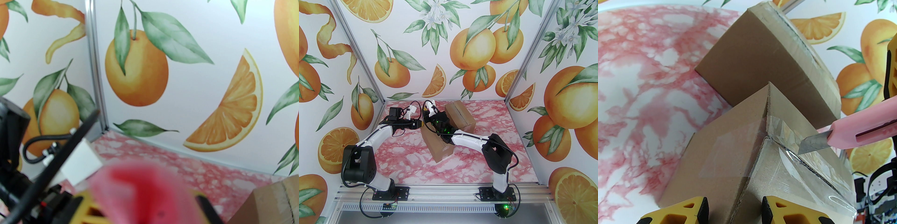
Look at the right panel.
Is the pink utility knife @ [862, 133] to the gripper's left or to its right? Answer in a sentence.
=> Compared with the jaws, the pink utility knife @ [862, 133] is off to the right.
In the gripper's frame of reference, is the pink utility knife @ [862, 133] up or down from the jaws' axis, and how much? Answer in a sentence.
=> In the gripper frame, the vertical correction needed to align with the pink utility knife @ [862, 133] is 46 millimeters up.
